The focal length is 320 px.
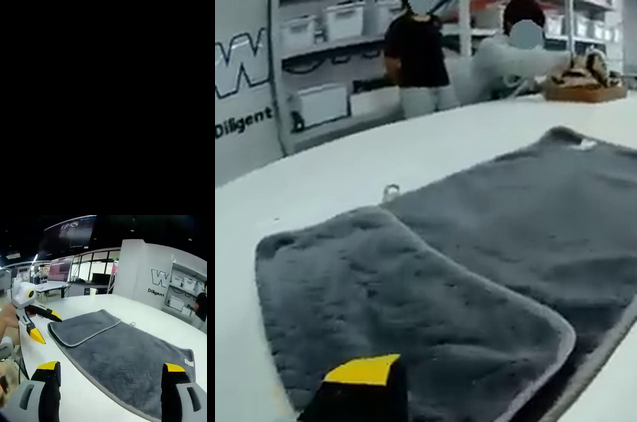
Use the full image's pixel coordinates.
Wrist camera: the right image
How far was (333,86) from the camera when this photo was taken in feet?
7.244

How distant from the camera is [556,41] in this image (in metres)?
3.119

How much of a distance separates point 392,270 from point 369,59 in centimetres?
280.5

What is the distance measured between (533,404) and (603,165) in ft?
1.263

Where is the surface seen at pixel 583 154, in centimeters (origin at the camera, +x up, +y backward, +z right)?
(9.4, -46.1, 24.7)

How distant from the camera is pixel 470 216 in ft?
1.101

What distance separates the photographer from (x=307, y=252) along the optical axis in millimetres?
321

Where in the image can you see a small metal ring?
[393,193]

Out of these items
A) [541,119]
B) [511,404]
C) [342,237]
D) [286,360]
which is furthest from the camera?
[541,119]

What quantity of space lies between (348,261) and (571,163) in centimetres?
33.9

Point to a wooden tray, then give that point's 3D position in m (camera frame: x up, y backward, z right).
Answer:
(581, 94), at (0.478, -1.101, 0.589)

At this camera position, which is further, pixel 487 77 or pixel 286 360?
pixel 487 77

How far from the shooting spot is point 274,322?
22.8cm

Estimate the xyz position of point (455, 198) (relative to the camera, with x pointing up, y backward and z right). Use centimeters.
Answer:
(1.5, -38.9, 3.6)

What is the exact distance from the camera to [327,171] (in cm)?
68.0

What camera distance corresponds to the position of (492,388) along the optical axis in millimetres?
136

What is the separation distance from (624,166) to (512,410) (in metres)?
0.399

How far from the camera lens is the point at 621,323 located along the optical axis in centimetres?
15.9

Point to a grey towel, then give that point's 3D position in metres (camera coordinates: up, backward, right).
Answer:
[549, 213], at (-0.002, -0.307, 0.124)

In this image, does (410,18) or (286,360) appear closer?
(286,360)
